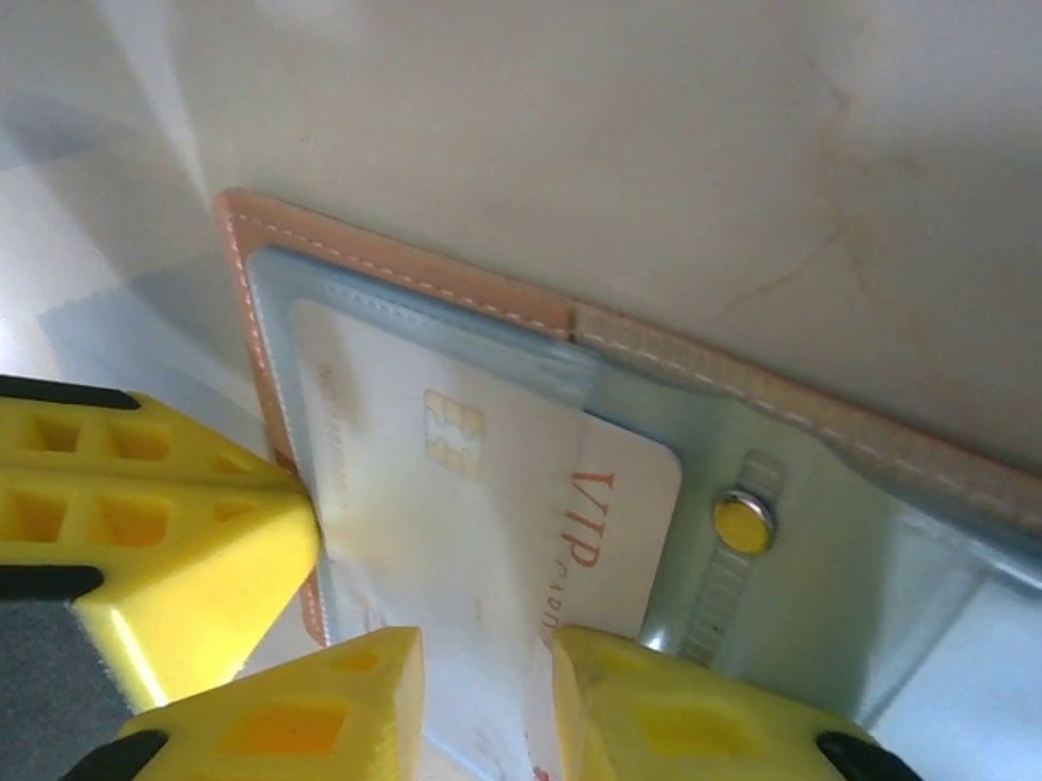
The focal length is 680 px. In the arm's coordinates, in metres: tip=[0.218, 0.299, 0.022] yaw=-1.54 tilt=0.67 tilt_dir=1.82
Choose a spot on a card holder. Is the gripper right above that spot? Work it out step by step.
Card holder: at (417, 278)
Where the gripper would land: (520, 629)
Offset right in the image ≈ -0.019 m
Offset up in the image ≈ 0.049 m
Image right, in the arm's axes = (cos(yaw), sin(yaw)) = (cos(-1.54), sin(-1.54)) = (0.031, -1.000)
Image up, in the arm's axes = (-sin(yaw), cos(yaw)) = (1.000, 0.031)
Move = offset right · image right + offset up · image up = -0.019 · (0.031, -1.000) + 0.049 · (1.000, 0.031) = (0.048, 0.021) m
New position = tip + move = (0.218, 0.299) + (0.048, 0.021) = (0.266, 0.320) m
Distance to move = √(0.048² + 0.021²) = 0.052 m
Lined up (within 0.02 m)? 0.052 ≥ 0.02, so no
